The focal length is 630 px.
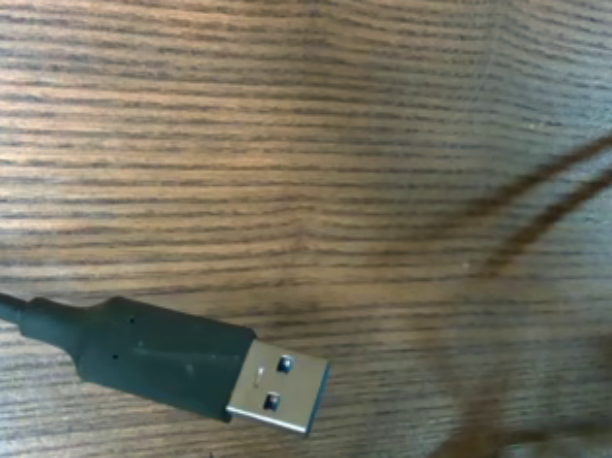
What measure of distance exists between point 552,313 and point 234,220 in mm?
80

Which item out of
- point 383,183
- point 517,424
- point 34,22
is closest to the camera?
point 34,22

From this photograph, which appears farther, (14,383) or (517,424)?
(517,424)

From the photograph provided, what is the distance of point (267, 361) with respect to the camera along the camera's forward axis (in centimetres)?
9.6

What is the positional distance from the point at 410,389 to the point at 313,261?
0.04 m

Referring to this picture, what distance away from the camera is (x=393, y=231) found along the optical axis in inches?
5.17

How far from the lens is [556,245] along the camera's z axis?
142mm

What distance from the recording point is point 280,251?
12.6 cm

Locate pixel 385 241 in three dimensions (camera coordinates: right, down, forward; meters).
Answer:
(0.017, 0.003, 0.131)

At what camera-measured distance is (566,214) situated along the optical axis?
0.461 ft

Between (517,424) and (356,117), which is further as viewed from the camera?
(517,424)

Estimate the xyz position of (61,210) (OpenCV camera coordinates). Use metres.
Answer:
(-0.042, -0.003, 0.115)

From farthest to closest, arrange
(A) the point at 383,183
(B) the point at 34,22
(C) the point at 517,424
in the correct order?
(C) the point at 517,424 → (A) the point at 383,183 → (B) the point at 34,22

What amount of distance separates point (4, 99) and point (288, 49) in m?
0.05

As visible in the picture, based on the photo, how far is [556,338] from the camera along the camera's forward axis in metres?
0.15

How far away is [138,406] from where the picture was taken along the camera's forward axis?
0.420 ft

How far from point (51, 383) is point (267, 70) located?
0.234 feet

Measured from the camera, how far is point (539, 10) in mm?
126

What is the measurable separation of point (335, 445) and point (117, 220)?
0.228ft

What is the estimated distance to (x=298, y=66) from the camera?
118 mm

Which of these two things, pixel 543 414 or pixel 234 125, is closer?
pixel 234 125

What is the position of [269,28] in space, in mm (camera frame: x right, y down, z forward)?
(-6, -35, 115)

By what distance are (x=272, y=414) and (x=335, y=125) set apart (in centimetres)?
5.7
